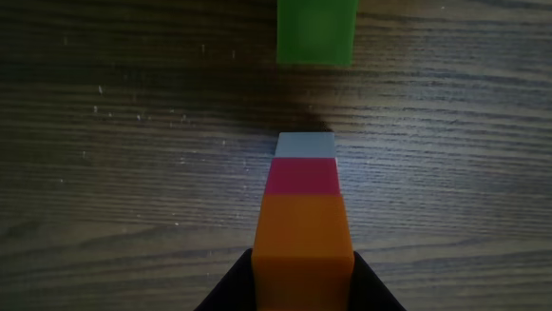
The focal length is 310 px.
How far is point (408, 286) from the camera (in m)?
0.190
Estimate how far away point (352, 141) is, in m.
0.147
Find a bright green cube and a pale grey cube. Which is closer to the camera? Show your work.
Bright green cube: pixel (318, 22), depth ≈ 10.1 cm
Pale grey cube: pixel (306, 146), depth ≈ 13.1 cm
Compare the depths: 10.1 < 13.1
Answer: bright green cube
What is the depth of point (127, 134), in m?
0.149
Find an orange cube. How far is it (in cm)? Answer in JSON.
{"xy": [303, 241], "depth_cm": 8.3}
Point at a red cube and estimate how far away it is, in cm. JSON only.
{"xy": [303, 177], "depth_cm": 11.0}
